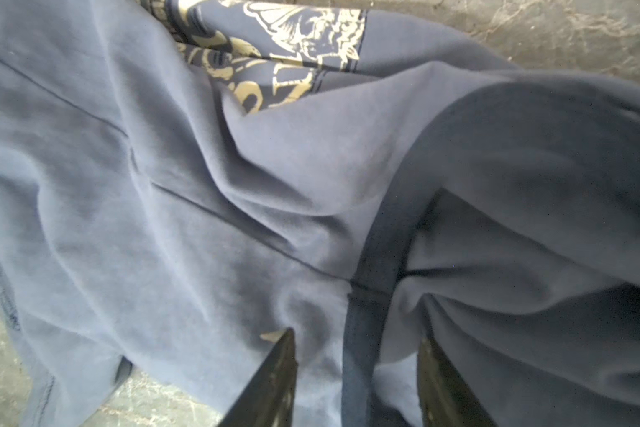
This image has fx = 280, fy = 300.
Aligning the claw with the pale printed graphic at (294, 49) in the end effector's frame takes 28mm to the left and 82mm up.
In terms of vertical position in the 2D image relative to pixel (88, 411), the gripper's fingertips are further up.
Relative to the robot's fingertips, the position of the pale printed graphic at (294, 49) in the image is higher.
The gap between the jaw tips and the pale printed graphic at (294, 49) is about 120mm.
